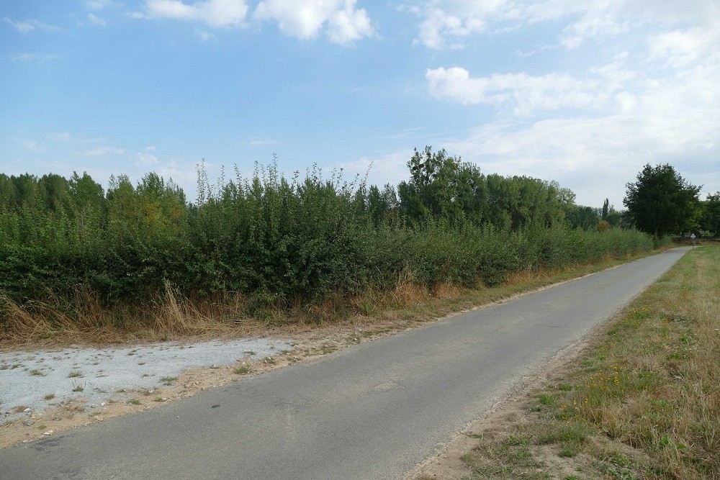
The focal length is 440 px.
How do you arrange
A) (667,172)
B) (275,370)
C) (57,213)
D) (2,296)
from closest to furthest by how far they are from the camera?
(275,370)
(2,296)
(57,213)
(667,172)

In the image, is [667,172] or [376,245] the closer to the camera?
[376,245]

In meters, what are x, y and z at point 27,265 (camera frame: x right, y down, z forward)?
(-6.95, 0.53, 9.11)

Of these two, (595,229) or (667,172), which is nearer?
(595,229)

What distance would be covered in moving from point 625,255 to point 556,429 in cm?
4781

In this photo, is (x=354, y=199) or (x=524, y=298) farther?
(x=524, y=298)

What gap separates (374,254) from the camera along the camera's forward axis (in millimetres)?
12055

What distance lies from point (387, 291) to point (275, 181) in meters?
4.38

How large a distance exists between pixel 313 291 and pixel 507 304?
22.1 feet

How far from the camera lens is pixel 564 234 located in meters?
27.6

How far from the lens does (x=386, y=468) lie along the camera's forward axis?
380cm

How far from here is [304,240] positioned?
10328 millimetres

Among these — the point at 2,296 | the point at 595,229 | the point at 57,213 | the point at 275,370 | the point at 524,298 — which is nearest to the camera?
the point at 275,370

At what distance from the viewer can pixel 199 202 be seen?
35.1 feet

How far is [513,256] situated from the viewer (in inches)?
779

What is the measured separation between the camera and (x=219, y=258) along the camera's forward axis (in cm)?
980

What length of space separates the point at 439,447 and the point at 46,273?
8.98 metres

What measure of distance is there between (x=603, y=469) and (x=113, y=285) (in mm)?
9220

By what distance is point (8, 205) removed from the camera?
1498 centimetres

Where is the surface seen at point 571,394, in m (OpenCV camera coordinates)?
(2.64, 1.92, 5.45)

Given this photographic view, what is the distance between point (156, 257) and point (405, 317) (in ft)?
19.7

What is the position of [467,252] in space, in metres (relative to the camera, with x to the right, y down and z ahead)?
(4.08, 0.49, 16.55)

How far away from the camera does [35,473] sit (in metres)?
3.65
